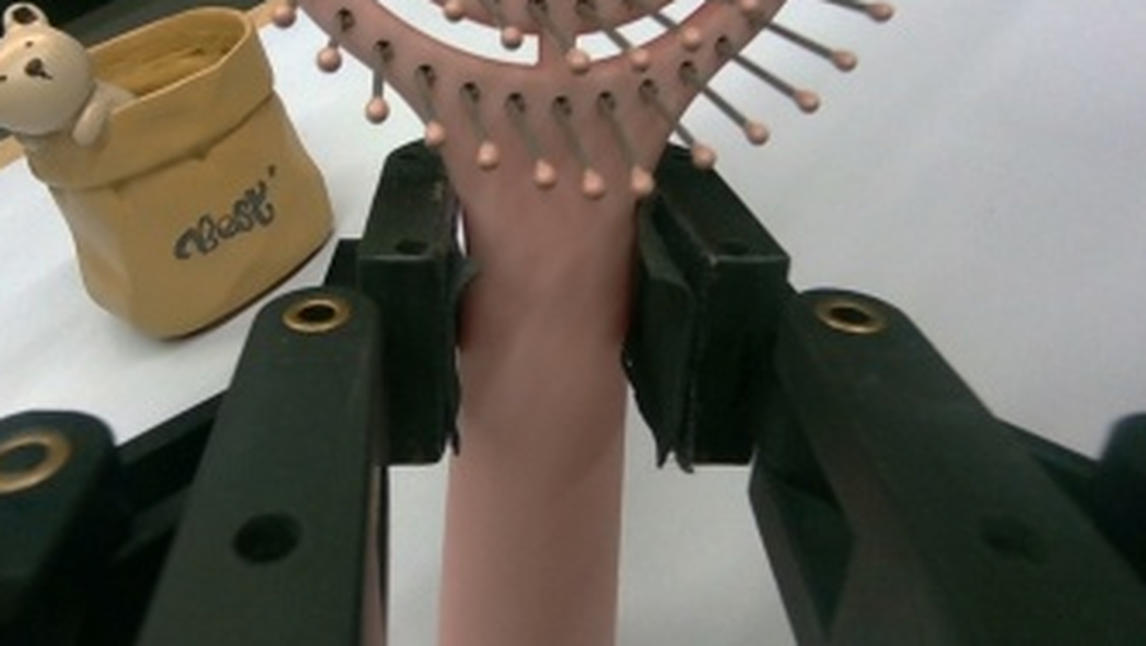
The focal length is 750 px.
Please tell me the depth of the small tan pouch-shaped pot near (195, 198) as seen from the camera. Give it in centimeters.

The range from the camera to the small tan pouch-shaped pot near (195, 198) is 21.8 centimetres.

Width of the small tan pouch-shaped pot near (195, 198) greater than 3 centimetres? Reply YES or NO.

YES

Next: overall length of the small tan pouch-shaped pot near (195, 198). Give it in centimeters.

Measured along its longest side, the small tan pouch-shaped pot near (195, 198) is about 10.0 centimetres.

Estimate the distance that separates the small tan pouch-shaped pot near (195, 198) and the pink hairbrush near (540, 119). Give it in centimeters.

Taking depth into account, the small tan pouch-shaped pot near (195, 198) and the pink hairbrush near (540, 119) are 15.8 centimetres apart.

